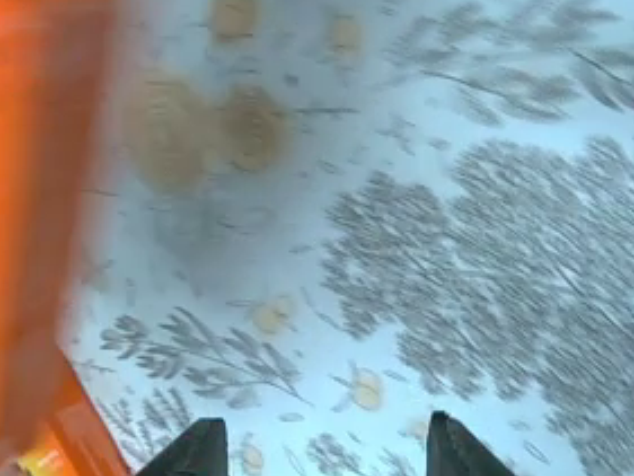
[request] What's the range from the camera to the point at (231,140), in inches?
[reply] 12 inches
[request] distance from the point at (183,251) to the point at (48,443), in inches?
[reply] 4 inches
[request] How far from the camera would you say the point at (48,443) is, in inches?
[reply] 15 inches
